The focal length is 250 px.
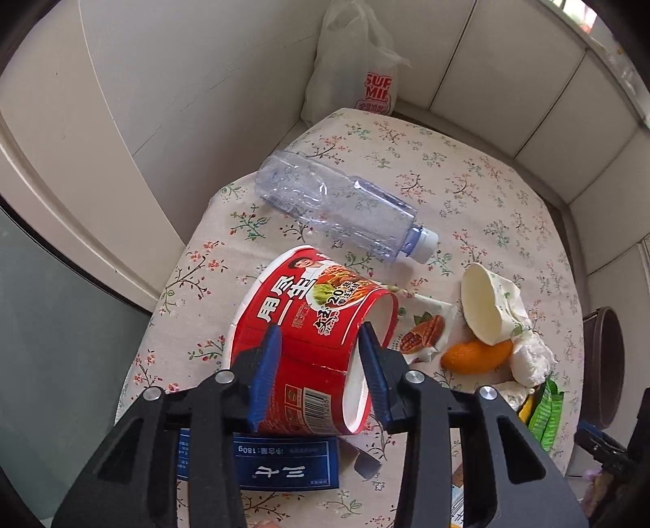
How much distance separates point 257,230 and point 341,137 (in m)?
0.186

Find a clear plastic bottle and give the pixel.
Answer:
(337,210)

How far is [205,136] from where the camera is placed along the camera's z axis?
1.123 feet

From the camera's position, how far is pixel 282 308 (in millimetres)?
120

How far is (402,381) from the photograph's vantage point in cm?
7.3

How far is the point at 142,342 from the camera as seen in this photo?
0.176 meters

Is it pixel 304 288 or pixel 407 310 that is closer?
pixel 304 288

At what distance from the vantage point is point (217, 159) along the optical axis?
0.407 meters

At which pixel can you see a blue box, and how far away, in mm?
[284, 466], 114 mm

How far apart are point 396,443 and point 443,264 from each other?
18.7cm

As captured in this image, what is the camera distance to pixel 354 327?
0.105 m

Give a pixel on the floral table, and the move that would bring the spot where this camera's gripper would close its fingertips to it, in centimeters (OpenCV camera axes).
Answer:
[446,170], offset (18.6, -17.9, 18.5)

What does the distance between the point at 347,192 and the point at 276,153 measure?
0.267 ft

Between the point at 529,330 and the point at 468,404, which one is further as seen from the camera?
the point at 529,330

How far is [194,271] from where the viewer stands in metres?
0.210

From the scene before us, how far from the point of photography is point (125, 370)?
18.2cm

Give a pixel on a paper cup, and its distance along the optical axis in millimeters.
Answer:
[483, 308], 201 millimeters

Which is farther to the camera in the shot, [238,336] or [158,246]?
[158,246]

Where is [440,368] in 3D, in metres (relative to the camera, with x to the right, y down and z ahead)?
(0.113, 0.093, 0.202)

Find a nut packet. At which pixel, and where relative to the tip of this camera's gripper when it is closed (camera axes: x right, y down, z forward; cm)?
[426, 328], offset (8.5, 1.3, 5.3)

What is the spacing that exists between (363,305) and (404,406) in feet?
0.172

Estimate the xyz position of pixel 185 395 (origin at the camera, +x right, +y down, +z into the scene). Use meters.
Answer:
(-0.046, 0.043, 0.069)

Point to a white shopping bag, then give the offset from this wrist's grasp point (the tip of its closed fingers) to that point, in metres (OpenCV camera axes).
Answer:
(357, 68), offset (0.100, -0.574, 0.380)
